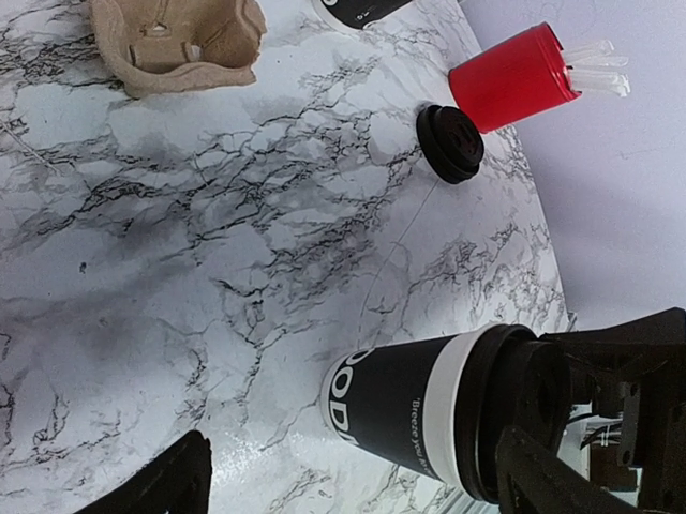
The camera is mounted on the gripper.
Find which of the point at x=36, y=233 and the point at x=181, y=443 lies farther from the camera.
The point at x=36, y=233
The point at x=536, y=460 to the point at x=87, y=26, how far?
29.3 centimeters
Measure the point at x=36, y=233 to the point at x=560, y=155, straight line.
74.2 centimeters
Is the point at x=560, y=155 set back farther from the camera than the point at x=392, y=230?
Yes
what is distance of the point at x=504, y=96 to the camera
39.1 centimeters
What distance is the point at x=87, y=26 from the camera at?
14.9 centimeters
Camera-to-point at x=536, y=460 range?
6.9 centimeters
